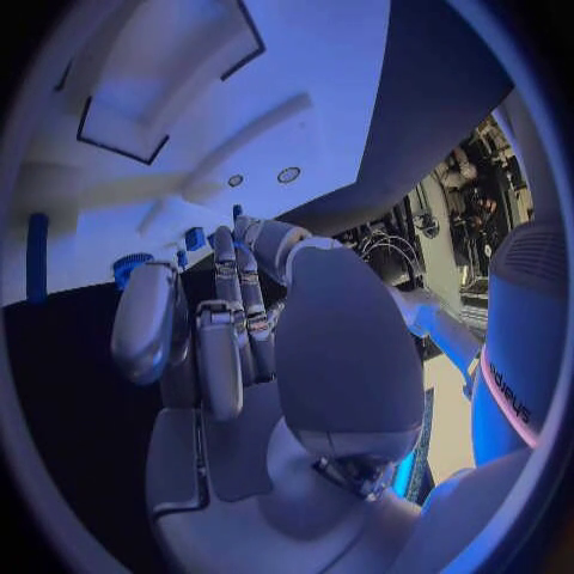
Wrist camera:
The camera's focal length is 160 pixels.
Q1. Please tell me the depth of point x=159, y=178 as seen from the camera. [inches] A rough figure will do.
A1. 3

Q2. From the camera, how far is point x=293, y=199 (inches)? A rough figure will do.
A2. 8

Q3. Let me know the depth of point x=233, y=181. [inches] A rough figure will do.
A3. 5

